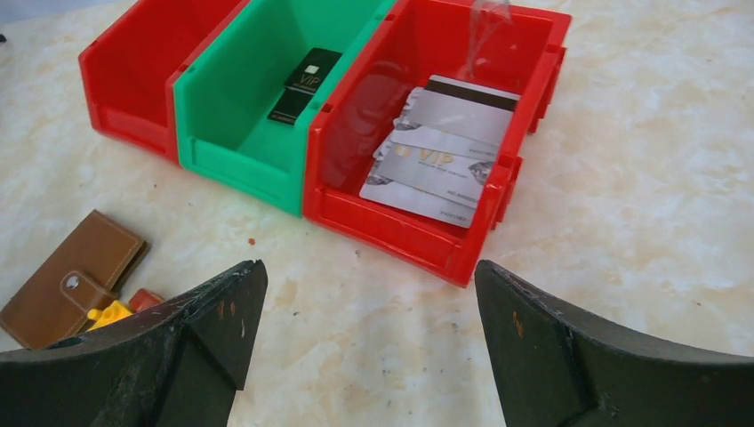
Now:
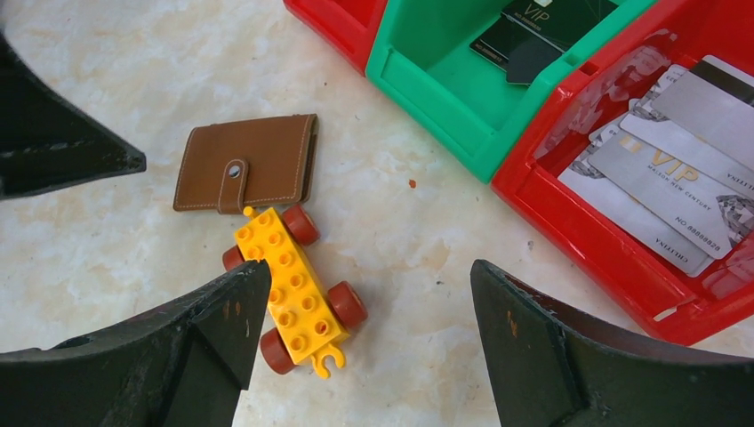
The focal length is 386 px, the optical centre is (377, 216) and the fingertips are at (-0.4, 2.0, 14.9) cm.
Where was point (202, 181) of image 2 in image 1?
[33, 305]
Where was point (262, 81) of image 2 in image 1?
[94, 203]
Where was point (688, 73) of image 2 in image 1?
[424, 90]
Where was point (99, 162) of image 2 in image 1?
out of view
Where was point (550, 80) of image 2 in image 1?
[305, 124]
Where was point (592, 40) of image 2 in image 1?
[327, 87]
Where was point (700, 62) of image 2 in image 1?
[428, 81]
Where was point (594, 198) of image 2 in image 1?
[389, 199]
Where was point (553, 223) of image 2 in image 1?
[358, 229]
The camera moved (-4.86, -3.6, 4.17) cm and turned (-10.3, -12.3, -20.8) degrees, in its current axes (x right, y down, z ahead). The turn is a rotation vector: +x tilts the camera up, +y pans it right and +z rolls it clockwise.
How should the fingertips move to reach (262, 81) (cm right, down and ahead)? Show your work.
In image 1: (94, 203)
Lens distortion: small, but there's too little parallax to triangulate reliably
Depth ≈ 33.7 cm
Right of the camera = (x - centre x) * depth / focal length = (262 - 377) * 33.7 / 386 = -10.0 cm
Down from the camera = (y - centre y) * depth / focal length = (81 - 216) * 33.7 / 386 = -11.8 cm
From the fingertips = (right, down, depth) - fingertips = (-10.0, -11.8, 33.7) - (-0.4, 2.0, 14.9) = (-9.6, -13.8, 18.8) cm
Would closing now pinch that exact spot? no
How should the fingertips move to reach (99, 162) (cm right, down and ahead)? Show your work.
In image 1: out of view, so can't triangulate
Depth ≈ 23.2 cm
Right of the camera ≈ -17.0 cm
Down from the camera ≈ -3.3 cm
From the fingertips = (right, down, depth) - fingertips = (-17.0, -3.3, 23.2) - (-0.4, 2.0, 14.9) = (-16.6, -5.3, 8.3) cm
Would closing now pinch that exact spot? no
